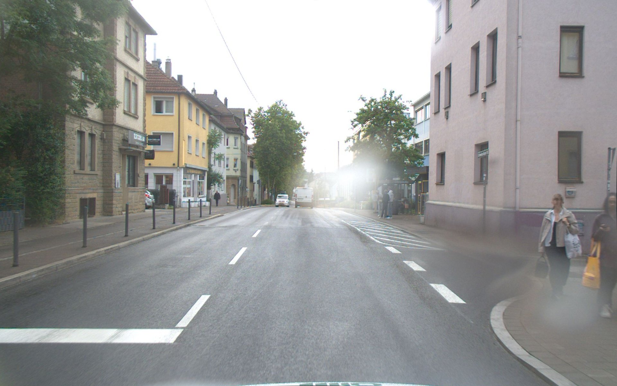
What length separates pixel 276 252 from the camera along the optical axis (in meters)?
12.4

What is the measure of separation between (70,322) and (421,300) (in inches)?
185

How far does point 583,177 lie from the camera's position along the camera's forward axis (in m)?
16.4

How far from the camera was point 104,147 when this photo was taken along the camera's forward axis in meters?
26.5

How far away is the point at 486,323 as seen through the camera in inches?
250

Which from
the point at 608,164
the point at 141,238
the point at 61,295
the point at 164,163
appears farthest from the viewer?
the point at 164,163

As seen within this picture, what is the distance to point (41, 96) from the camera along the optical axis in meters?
22.0

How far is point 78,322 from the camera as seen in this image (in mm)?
5885

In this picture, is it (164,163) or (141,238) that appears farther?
(164,163)

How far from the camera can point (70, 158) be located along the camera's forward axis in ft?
74.2

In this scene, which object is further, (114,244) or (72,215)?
(72,215)

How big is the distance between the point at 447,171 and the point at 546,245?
1438cm

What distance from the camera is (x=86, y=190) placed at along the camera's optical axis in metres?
24.3

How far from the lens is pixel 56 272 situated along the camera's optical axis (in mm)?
9441

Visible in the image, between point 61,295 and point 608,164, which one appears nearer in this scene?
point 61,295

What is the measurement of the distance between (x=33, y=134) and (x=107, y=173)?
714 cm

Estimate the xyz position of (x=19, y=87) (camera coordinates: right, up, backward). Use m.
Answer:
(-12.54, 4.13, -22.12)

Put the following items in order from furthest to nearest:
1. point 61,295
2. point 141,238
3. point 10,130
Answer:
point 10,130
point 141,238
point 61,295

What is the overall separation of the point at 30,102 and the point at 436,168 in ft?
56.6

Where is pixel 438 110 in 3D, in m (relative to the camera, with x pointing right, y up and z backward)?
(5.95, 3.58, -24.68)

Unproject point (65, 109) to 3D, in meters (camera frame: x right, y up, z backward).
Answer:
(-10.61, 3.27, -22.22)

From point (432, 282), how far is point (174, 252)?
633 centimetres

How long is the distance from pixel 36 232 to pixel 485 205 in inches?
596
